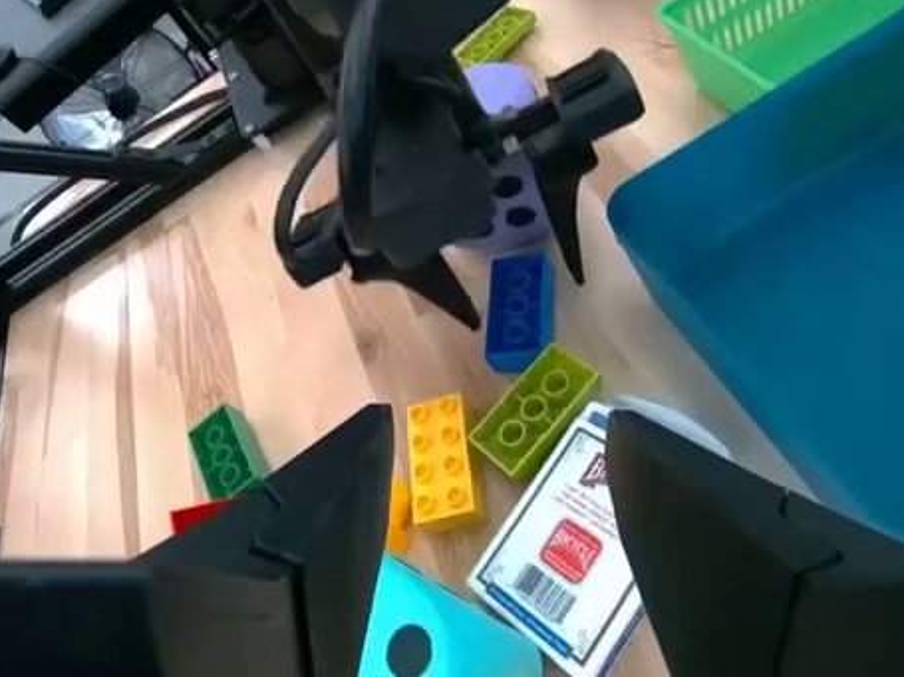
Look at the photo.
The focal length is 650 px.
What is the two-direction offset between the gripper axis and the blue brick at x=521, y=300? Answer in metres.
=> To line the gripper up with the blue brick at x=521, y=300 in its own frame, it should move 0.033 metres right and 0.057 metres down.
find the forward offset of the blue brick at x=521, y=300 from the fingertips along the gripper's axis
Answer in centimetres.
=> Approx. 23.7 centimetres.
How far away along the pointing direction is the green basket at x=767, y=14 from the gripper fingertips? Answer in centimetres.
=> 33.5 centimetres along the approach axis.
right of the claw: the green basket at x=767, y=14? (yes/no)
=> Yes
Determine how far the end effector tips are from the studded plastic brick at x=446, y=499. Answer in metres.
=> Approximately 0.206 metres.
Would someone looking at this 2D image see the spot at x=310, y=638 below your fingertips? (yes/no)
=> Yes.
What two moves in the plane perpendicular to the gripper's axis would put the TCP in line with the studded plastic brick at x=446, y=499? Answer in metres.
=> Move 0.008 metres left and 0.130 metres down.
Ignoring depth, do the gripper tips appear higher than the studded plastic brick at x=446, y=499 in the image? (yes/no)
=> Yes.
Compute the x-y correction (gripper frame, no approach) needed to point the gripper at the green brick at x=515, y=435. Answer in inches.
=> It's 1.0 inches right and 4.2 inches down in the gripper's frame.
